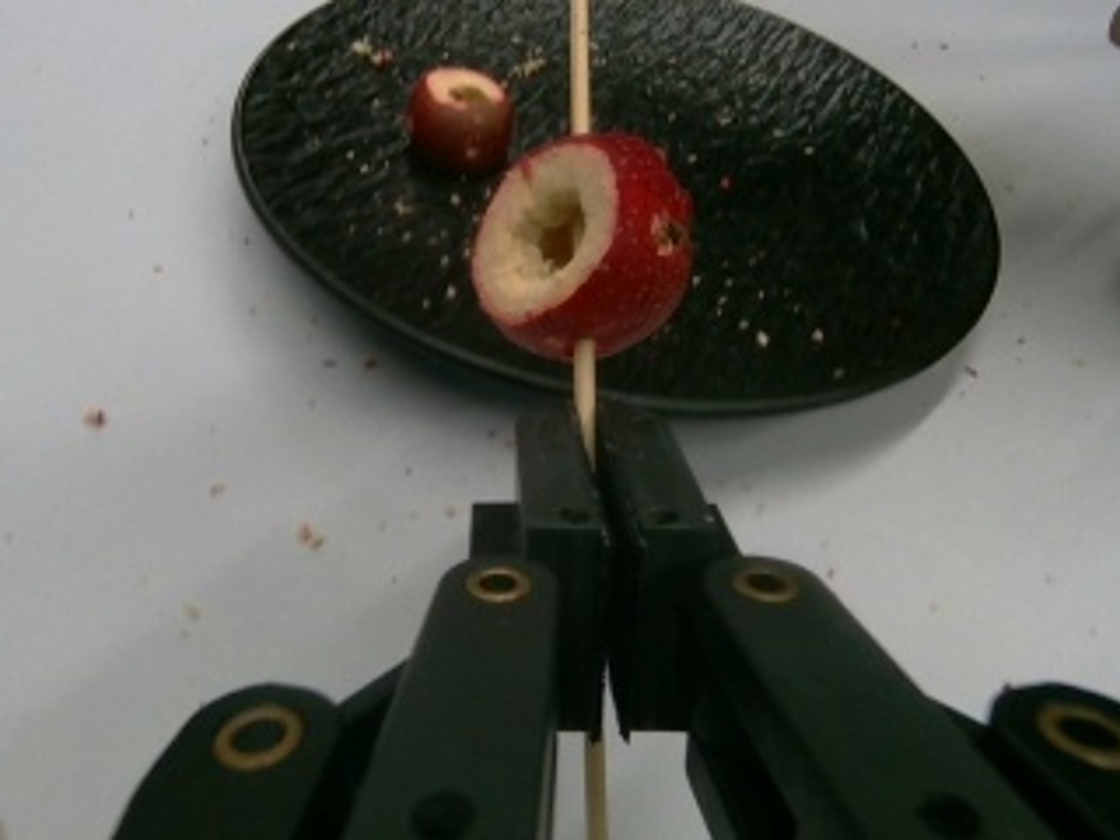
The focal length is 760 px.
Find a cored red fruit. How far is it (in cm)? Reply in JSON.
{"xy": [582, 250], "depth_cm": 8.9}
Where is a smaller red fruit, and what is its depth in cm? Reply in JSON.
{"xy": [460, 110], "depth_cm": 20.0}
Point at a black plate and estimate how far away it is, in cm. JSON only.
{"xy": [845, 232], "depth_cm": 21.0}
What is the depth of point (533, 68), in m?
0.25
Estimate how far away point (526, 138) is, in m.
0.23
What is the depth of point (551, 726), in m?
0.06
